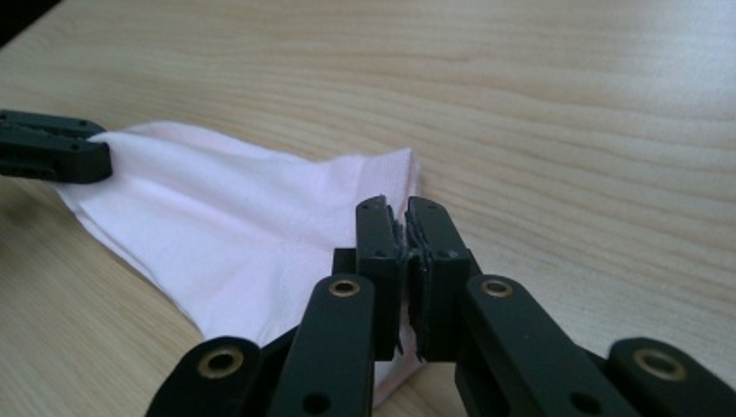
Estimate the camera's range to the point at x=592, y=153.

Approximately 129 mm.

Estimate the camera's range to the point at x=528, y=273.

Approximately 115 mm.

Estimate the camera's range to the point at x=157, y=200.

Approximately 172 mm.

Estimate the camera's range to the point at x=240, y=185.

Approximately 152 mm.

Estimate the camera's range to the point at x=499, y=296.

Approximately 69 mm.

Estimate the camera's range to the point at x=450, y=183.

Approximately 140 mm.

